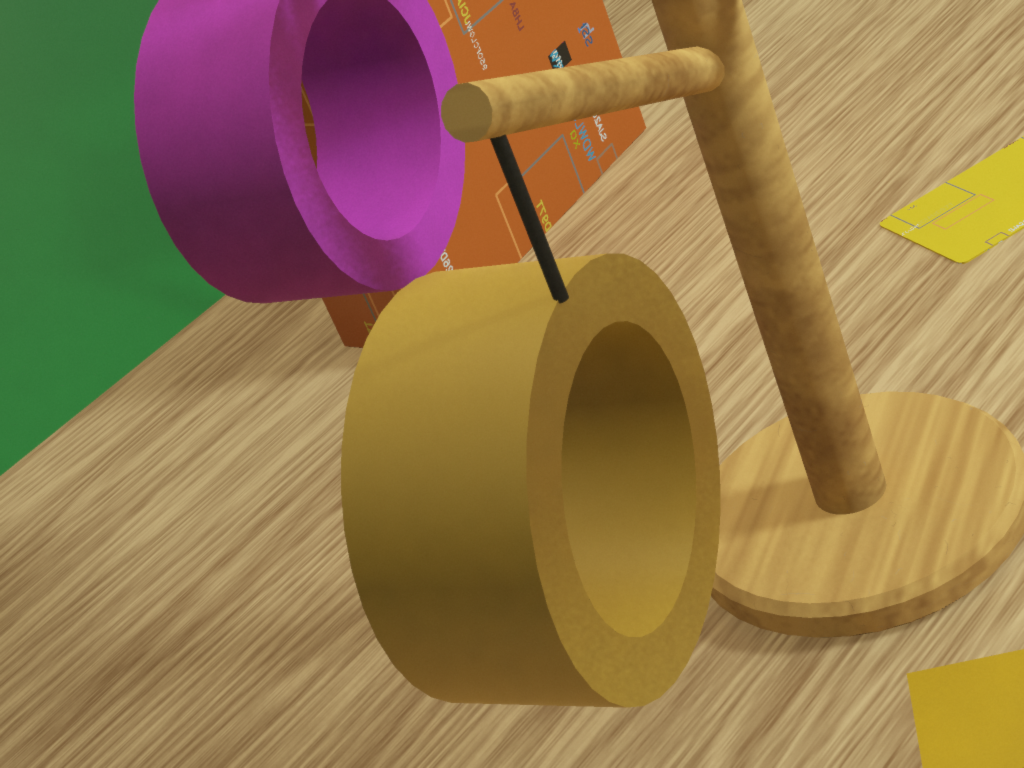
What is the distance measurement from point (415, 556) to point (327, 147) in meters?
0.23

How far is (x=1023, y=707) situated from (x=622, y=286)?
5.56 inches

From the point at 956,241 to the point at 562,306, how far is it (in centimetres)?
32.7

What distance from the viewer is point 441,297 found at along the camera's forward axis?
0.43 m

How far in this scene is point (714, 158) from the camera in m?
0.50

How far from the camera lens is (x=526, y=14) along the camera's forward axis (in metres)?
0.79

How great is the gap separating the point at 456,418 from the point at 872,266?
0.34 meters

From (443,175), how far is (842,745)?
0.707ft

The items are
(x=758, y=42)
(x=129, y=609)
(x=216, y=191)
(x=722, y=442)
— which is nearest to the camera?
(x=216, y=191)

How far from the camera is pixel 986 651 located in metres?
0.51

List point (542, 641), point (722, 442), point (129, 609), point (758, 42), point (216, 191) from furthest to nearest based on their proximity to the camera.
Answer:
point (758, 42)
point (129, 609)
point (722, 442)
point (216, 191)
point (542, 641)

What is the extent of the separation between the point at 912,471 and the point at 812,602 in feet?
0.20

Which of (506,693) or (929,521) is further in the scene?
(929,521)

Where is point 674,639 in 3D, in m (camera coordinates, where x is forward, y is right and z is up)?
(0.450, 0.040, -0.064)

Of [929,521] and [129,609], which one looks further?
[129,609]

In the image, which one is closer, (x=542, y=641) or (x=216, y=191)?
(x=542, y=641)

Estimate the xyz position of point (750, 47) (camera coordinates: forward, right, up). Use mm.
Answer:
(484, 64, 90)

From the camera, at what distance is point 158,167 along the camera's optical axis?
520mm

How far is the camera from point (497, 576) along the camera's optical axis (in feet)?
1.30

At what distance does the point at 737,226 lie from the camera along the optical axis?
1.672 ft

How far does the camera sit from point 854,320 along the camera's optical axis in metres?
0.67

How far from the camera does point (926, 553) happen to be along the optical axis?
534 millimetres

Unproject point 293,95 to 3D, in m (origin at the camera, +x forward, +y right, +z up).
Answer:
(0.508, -0.061, 0.081)
